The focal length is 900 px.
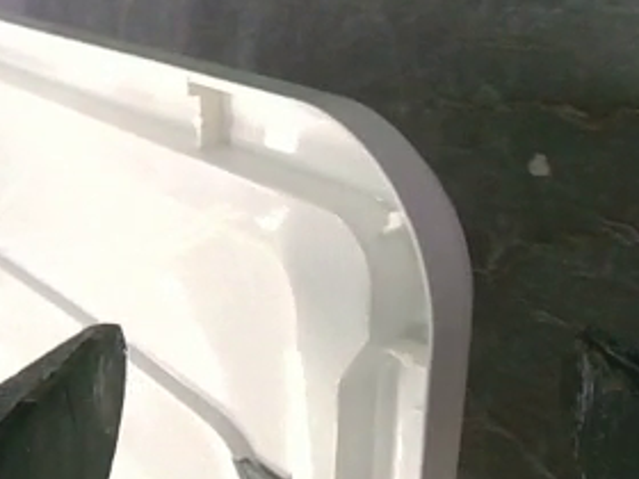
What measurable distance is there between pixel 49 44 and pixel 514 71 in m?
0.123

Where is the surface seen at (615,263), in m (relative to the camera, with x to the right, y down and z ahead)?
(0.072, 0.006, 0.215)

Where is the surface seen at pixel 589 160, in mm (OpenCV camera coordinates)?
(68, -20, 222)

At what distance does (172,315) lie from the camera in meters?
0.227

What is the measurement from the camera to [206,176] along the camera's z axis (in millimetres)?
182

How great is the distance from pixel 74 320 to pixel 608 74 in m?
0.168

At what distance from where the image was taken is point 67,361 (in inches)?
4.98

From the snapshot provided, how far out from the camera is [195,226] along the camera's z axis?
204 mm

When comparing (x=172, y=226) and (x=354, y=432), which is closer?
(x=354, y=432)

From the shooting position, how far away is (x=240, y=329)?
202mm

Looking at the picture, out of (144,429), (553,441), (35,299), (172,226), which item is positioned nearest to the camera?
(172,226)

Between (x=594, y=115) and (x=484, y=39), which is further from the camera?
(x=484, y=39)

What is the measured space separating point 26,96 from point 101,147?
1.51 inches

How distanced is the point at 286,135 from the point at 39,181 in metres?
0.136

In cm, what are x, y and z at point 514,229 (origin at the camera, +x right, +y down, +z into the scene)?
(5.4, -0.3, 24.6)

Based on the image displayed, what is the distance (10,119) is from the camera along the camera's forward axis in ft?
0.894

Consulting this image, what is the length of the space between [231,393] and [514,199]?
0.309ft

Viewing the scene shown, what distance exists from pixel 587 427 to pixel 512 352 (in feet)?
0.376

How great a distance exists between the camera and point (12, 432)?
103mm

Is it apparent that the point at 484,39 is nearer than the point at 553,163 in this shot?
No

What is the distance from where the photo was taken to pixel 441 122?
0.273 meters

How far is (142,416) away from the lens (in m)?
0.255

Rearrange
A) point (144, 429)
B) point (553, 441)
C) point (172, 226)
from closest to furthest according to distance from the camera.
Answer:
point (172, 226), point (553, 441), point (144, 429)
